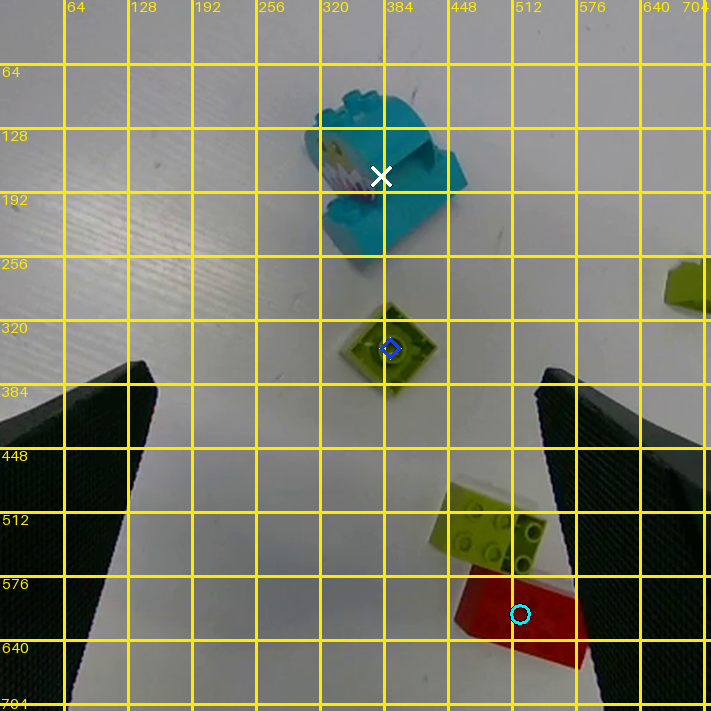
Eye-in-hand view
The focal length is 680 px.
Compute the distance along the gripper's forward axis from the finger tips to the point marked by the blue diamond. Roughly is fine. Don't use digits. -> one hundred nine millimetres
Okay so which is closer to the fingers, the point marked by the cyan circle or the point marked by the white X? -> the point marked by the white X
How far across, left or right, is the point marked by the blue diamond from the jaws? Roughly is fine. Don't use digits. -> right by fourteen millimetres
